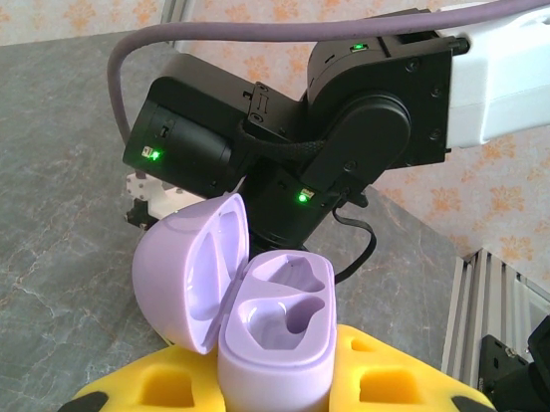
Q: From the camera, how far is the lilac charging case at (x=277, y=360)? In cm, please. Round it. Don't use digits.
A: Six centimetres
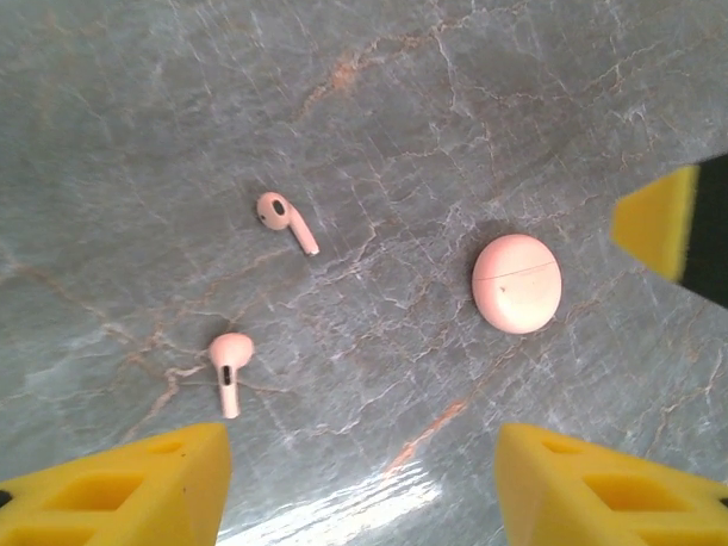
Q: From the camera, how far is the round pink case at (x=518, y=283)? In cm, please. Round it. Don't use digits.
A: Twenty-three centimetres
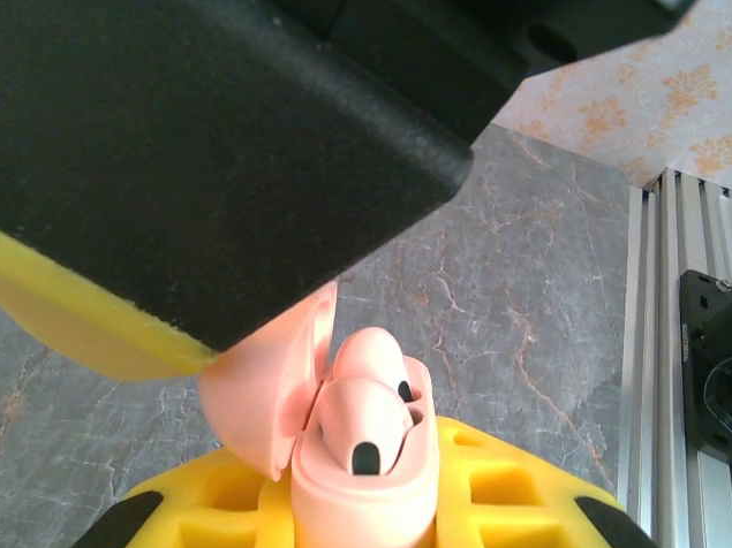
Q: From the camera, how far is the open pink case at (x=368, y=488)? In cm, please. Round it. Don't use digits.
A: Five centimetres
